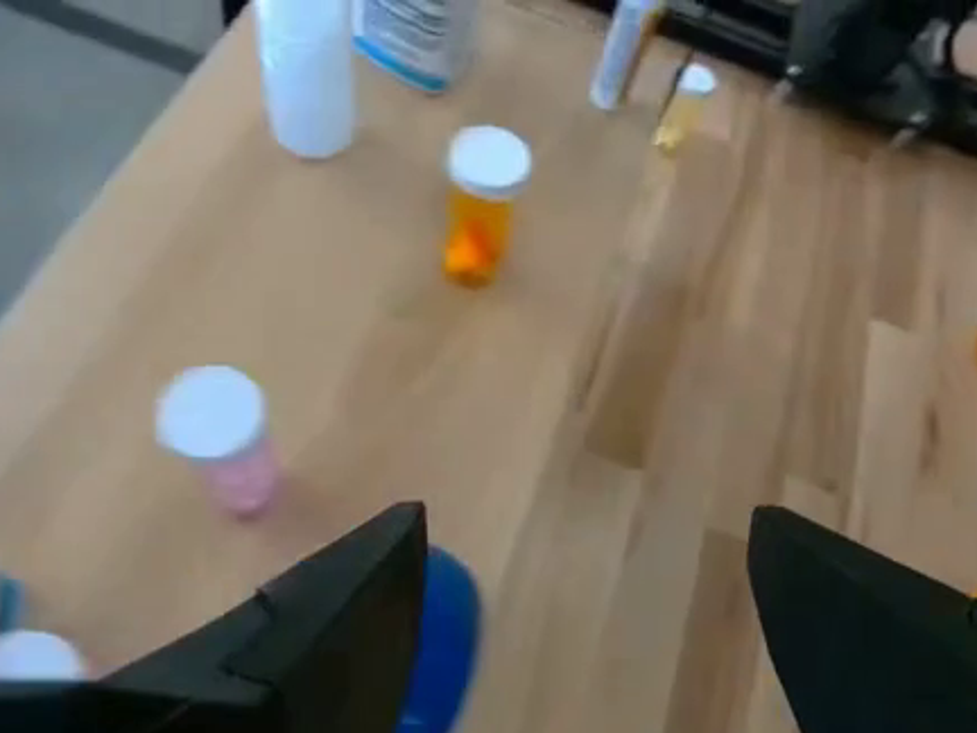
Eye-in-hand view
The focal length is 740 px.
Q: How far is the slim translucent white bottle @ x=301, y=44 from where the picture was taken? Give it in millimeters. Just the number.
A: 260
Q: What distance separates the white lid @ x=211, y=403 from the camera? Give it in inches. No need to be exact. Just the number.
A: 8
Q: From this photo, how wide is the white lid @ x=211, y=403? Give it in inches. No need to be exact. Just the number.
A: 1
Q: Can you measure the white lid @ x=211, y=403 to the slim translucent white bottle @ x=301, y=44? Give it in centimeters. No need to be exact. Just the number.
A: 15
